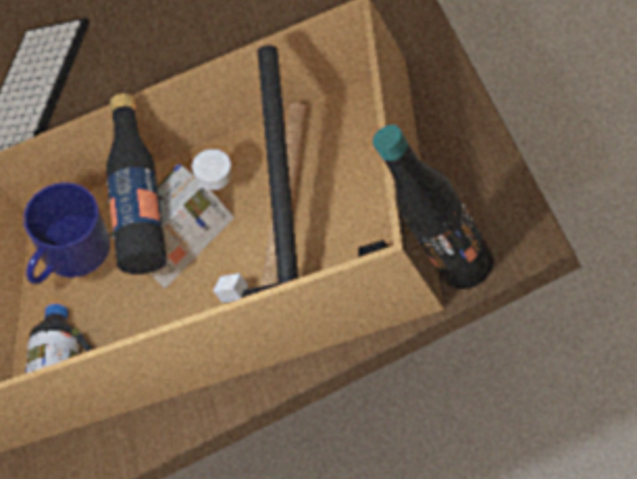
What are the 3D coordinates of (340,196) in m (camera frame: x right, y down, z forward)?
(0.027, -0.052, 1.422)

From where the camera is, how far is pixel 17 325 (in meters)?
1.556

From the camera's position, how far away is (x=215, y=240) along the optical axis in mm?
1478

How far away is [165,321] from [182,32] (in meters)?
0.534

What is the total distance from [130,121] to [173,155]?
16.9 centimetres

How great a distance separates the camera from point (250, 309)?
4.058ft

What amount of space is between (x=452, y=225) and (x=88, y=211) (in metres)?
0.508

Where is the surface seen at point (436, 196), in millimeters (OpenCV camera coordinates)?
(117, -42, 1154)

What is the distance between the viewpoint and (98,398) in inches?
53.39

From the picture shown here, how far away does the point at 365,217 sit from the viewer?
1.384 meters

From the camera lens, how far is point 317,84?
1.525 m

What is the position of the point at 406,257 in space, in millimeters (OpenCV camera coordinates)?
(91, 18, 1184)

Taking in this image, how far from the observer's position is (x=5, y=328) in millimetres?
1527

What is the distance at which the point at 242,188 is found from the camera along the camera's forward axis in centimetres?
151.0

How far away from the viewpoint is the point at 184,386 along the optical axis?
4.418ft
